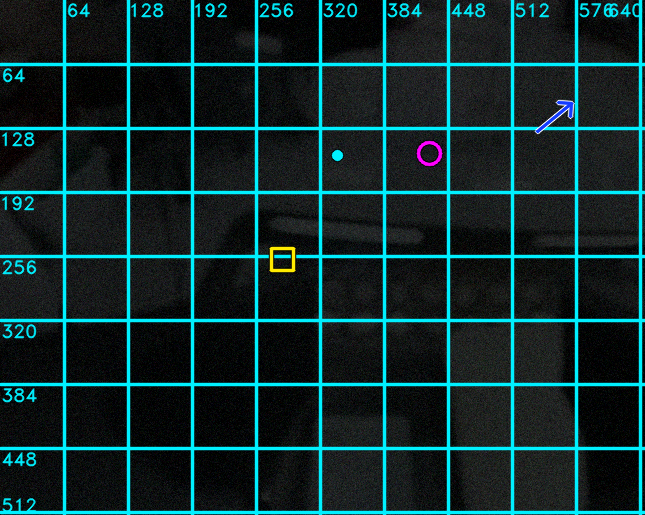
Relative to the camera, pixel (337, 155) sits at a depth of 1.89 m.
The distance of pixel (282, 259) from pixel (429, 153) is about 1.61 m.
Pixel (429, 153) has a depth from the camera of 1.88 m.
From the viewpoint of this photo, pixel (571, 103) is 2.26 m away.
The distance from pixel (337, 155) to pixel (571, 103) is 1.95 m.
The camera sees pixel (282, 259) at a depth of 0.49 m.
